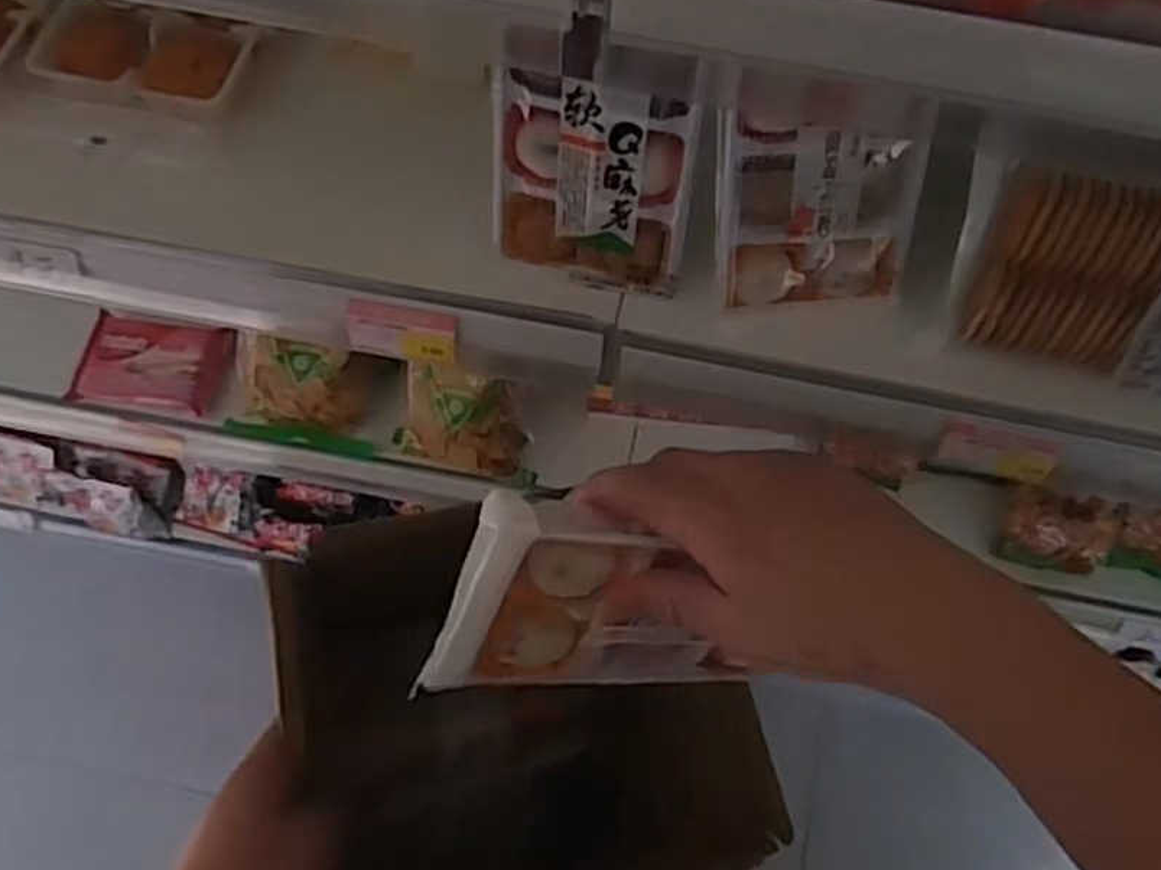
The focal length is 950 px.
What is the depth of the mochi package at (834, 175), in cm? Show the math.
Opposite edges: (819, 78), (819, 302)
Real size ≈ 13.0 cm
Apparent size = 302 - 78 = 224 px
Distance from the camera = focal length · real size / apparent size = 950 · 13.0 / 224 = 55.1 cm
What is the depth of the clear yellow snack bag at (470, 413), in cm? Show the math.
Opposite edges: (394, 439), (528, 439)
Real size ≈ 13.2 cm
Apparent size = 528 - 394 = 134 px
Distance from the camera = focal length · real size / apparent size = 950 · 13.2 / 134 = 93.6 cm
